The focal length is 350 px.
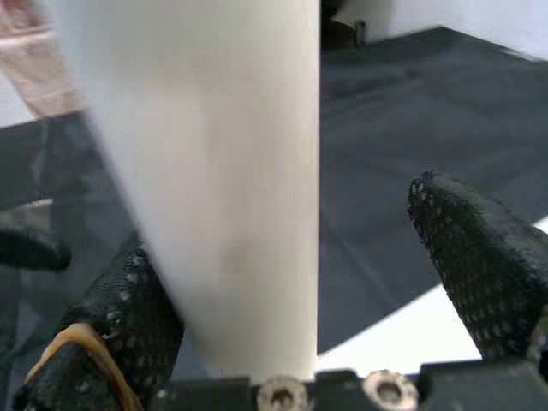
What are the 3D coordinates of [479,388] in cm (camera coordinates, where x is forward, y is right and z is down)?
(5.0, 2.9, 2.7)

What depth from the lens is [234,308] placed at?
67 mm

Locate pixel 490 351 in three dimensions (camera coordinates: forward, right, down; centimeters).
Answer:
(6.5, 4.0, 2.8)

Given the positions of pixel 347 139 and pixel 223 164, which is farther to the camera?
pixel 347 139

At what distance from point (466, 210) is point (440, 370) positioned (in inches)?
1.43

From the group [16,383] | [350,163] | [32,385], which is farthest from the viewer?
[350,163]

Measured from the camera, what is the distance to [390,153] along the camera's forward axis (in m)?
0.36

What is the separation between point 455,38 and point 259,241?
30.98 inches

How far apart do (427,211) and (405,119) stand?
0.36 m

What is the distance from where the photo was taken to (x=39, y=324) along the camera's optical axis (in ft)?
0.69

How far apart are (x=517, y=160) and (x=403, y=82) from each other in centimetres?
20.2

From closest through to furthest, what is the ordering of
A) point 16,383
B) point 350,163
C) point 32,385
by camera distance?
point 32,385, point 16,383, point 350,163

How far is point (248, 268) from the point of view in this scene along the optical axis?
6.2 centimetres

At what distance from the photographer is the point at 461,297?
74 mm

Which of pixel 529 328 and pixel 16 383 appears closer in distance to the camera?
pixel 529 328

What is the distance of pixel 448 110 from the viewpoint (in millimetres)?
442

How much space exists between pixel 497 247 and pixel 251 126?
0.164ft

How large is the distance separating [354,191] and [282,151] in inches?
10.44

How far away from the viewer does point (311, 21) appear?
5.4 centimetres

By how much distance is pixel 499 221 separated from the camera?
0.07 metres

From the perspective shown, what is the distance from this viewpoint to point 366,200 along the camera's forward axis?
0.997 ft

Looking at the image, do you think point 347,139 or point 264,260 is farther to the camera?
point 347,139

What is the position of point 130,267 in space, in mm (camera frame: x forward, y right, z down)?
(68, -29, 13)
